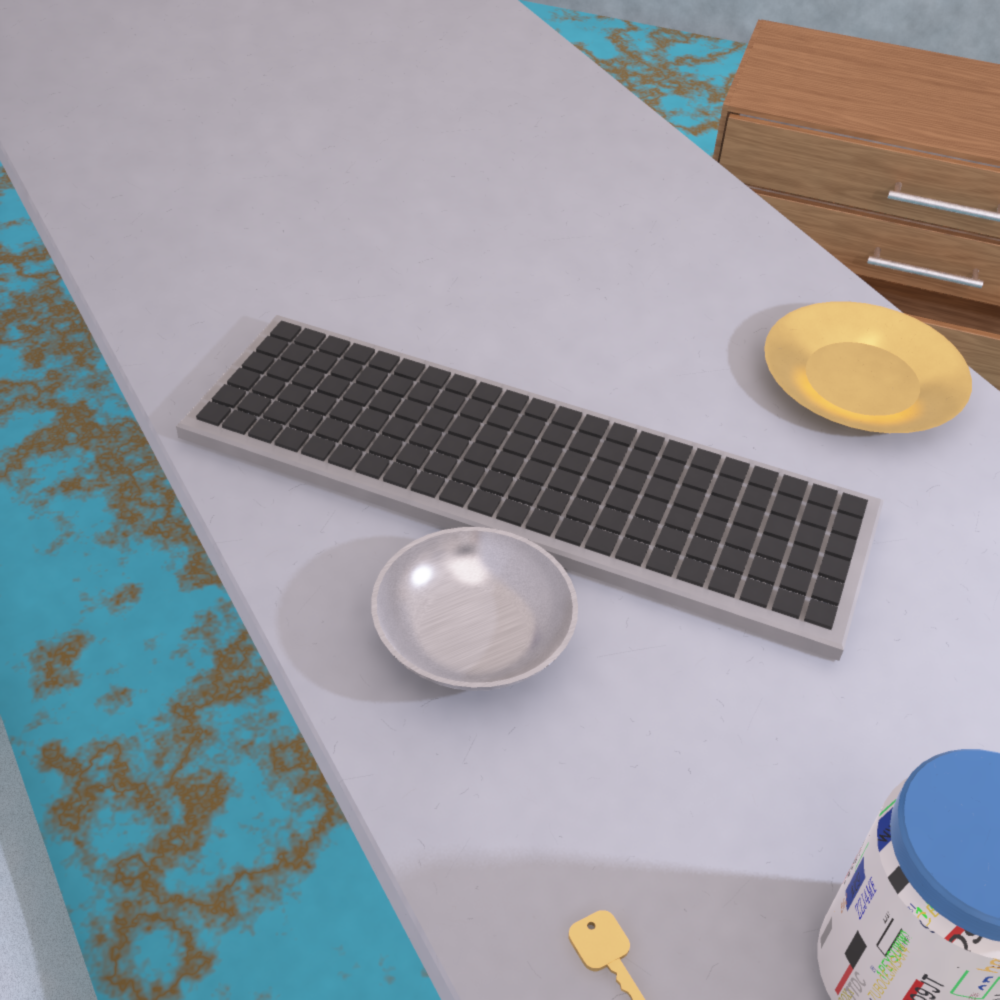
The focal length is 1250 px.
Query: Please give distance of the bowl @ (x=474, y=608) from the plate @ (x=868, y=367).
Result: 14in
Query: Checking: how far is the key @ (x=604, y=948) from the keyboard @ (x=549, y=480)?
Result: 12in
Query: Can you measure the surface at (x=915, y=773) to the surface at (x=165, y=676)?
Result: 50in
Query: What's the depth to the key @ (x=604, y=948)?
Result: 23in
Query: Looking at this photo, what's the depth of the plate @ (x=868, y=367)?
Result: 35in
Query: Depth-wise, which is further back, the surface at (x=165, y=676) or the surface at (x=835, y=582)?
Result: the surface at (x=165, y=676)
Query: distance camera the bowl @ (x=474, y=608)
Result: 28in
